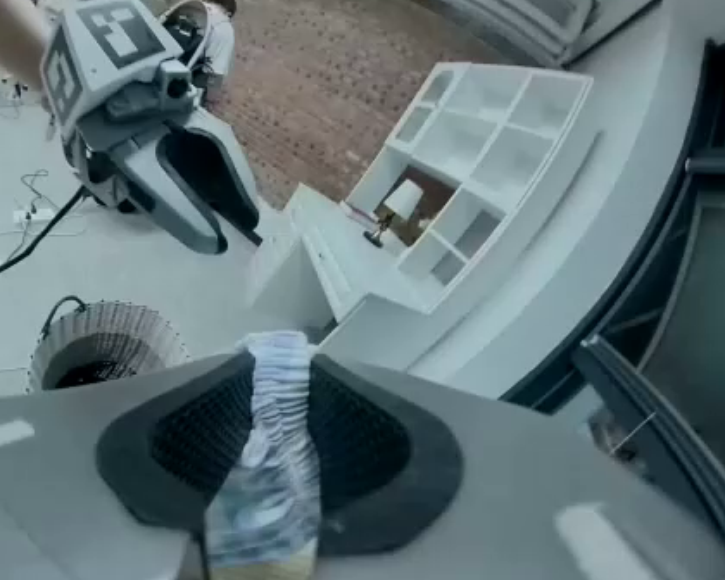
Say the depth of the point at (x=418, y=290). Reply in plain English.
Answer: Somewhere near 1.19 metres.
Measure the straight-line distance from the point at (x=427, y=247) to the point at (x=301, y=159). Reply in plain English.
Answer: approx 1.22 metres
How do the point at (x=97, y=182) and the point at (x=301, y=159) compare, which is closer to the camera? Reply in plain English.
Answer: The point at (x=97, y=182) is closer to the camera.
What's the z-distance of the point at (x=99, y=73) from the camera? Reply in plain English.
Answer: 0.06 metres.
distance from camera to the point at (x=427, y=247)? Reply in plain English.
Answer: Close to 1.23 metres.
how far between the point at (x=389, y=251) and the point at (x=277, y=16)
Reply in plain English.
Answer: Close to 2.07 metres.
